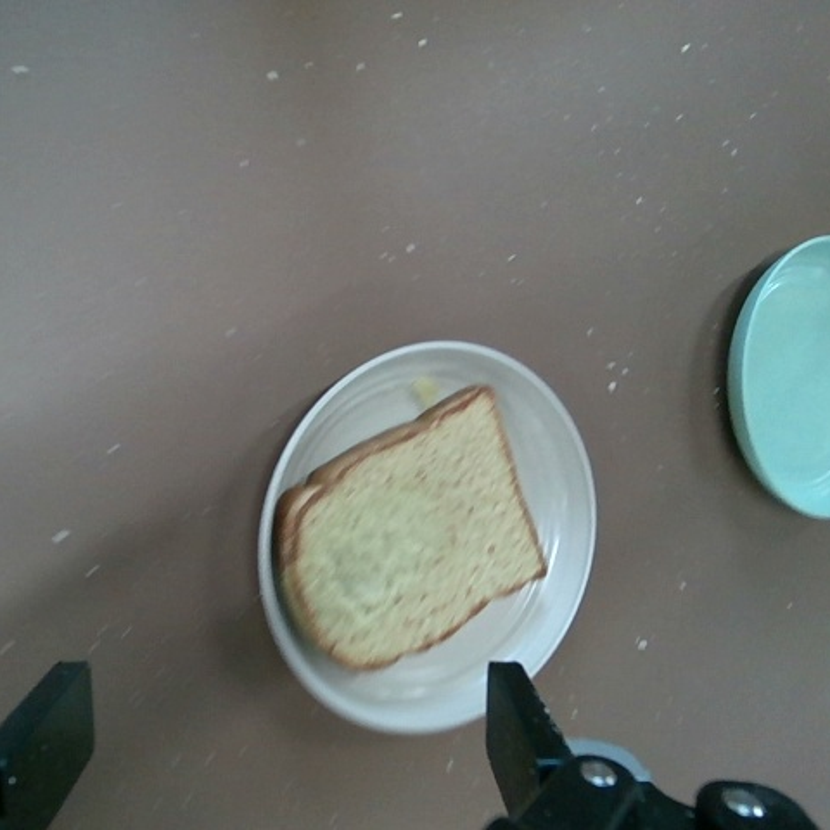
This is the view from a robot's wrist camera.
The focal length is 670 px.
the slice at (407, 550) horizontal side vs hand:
right
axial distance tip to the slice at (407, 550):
17.2 centimeters
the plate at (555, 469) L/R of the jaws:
right
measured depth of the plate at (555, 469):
38.0 centimeters
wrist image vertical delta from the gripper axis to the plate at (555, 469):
1.7 centimeters up
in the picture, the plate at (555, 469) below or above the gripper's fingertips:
above
